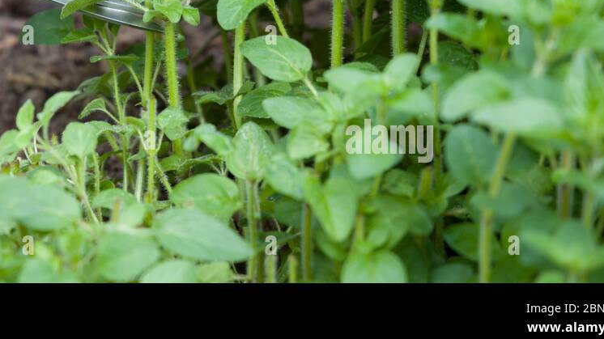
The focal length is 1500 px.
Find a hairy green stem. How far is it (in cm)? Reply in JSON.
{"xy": [488, 211], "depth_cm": 51.1}
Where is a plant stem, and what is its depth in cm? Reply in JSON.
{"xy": [149, 86], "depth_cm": 65.6}
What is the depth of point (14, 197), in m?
0.526
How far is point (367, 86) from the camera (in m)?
0.528
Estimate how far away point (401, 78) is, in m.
0.530
